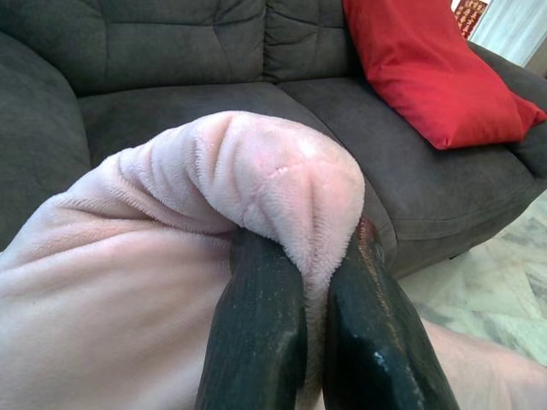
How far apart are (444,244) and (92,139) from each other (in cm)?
75.3

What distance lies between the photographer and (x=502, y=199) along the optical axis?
83.3 centimetres

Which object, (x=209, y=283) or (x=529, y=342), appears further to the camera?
(x=529, y=342)

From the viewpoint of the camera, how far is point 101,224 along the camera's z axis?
0.11 meters

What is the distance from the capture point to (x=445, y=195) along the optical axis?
2.427 feet

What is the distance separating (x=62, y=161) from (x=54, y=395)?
0.40 m

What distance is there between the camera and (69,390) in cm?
8.7

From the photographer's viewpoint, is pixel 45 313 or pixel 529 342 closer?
pixel 45 313

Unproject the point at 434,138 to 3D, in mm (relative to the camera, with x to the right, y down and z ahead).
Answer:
(348, -139, 760)

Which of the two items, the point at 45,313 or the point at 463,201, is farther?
the point at 463,201

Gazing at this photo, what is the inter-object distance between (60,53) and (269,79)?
474 millimetres

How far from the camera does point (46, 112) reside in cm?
47.5

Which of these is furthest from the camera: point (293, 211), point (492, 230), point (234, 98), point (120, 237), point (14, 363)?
point (492, 230)

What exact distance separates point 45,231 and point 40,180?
1.020 ft

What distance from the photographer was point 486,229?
2.861ft

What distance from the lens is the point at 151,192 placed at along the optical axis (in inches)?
4.15

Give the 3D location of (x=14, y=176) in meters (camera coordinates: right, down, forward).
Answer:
(-0.261, -0.025, 0.341)

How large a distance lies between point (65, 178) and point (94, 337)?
36.8cm

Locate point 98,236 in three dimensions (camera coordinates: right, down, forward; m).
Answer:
(-0.056, 0.011, 0.108)

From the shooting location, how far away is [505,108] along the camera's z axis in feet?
2.68

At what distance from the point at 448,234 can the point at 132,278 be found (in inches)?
30.98

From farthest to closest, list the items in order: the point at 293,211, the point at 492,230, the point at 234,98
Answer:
the point at 492,230, the point at 234,98, the point at 293,211

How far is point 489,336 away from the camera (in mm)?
1021
